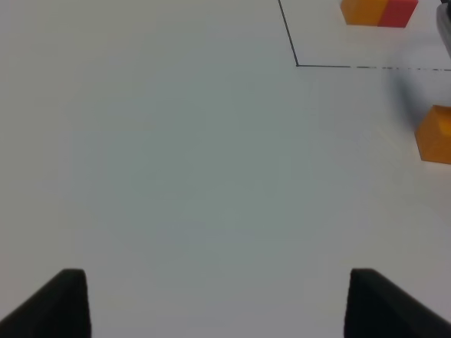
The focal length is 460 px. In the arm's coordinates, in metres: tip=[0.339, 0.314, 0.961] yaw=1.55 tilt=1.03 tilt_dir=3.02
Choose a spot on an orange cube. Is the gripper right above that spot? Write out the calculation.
Orange cube: at (436, 135)
Spot straight below the gripper: below the picture
Error right in the picture ≈ 0.250 m
Error up in the picture ≈ 0.241 m
Picture right, in the arm's axes = (cos(yaw), sin(yaw)) = (cos(1.55), sin(1.55)) = (0.021, 1.000)
Picture up, in the arm's axes = (-sin(yaw), cos(yaw)) = (-1.000, 0.021)
Move = error right × picture right + error up × picture up = 0.250 × (0.021, 1.000) + 0.241 × (-1.000, 0.021) = (-0.236, 0.255) m
New position = tip + move = (0.339, 0.314) + (-0.236, 0.255) = (0.103, 0.569) m
Length of the move = √((-0.236)² + 0.255²) = 0.347 m
Lined up (within 0.02 m)? 0.347 ≥ 0.02, so no
